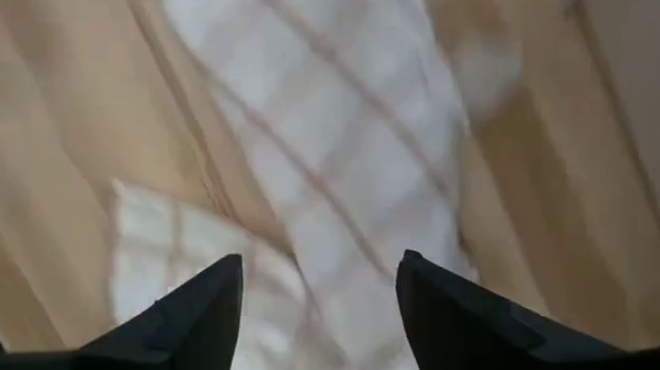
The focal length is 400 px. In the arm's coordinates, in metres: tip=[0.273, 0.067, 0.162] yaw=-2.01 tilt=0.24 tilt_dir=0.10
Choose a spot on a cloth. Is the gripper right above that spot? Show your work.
Cloth: at (317, 52)
Spot straight below the gripper: (333, 193)
Error right in the image ≈ -0.013 m
Error up in the image ≈ 0.096 m
Image right, in the arm's axes = (cos(yaw), sin(yaw)) = (cos(-2.01), sin(-2.01)) = (-0.425, -0.905)
Image up, in the arm's axes = (-sin(yaw), cos(yaw)) = (0.905, -0.425)
Move = error right * image right + error up * image up = -0.013 * (-0.425, -0.905) + 0.096 * (0.905, -0.425) = (0.092, -0.029) m
Target = tip + move = (0.273, 0.067) + (0.092, -0.029) = (0.365, 0.038) m
Length of the move = sqrt(0.092^2 + (-0.029)^2) = 0.096 m
Lined up (within 0.02 m)? 0.096 >= 0.02, so no
